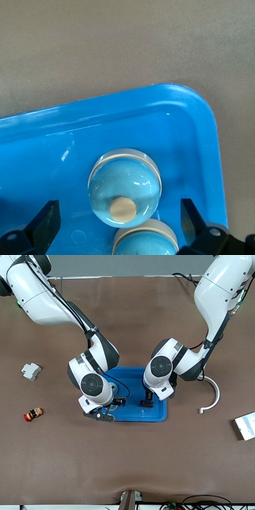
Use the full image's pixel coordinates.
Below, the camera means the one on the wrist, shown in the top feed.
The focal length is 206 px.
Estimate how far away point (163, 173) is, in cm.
18.5
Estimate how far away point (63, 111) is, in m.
0.143
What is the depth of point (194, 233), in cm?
11.6
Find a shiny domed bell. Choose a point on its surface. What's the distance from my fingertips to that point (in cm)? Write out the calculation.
Where the fingertips would meet: at (119, 203), depth ≈ 16.4 cm
Shiny domed bell: at (125, 186), depth ≈ 15.2 cm
Forward = object depth − fingertip depth = 15.2 − 16.4 = -1.2 cm
Right of the fingertips ≈ 0.5 cm
Down from the fingertips ≈ -1.7 cm
Total distance = √(forward² + right² + down²) = √((-1.2)² + 0.5² + (-1.7)²) = 2.1 cm
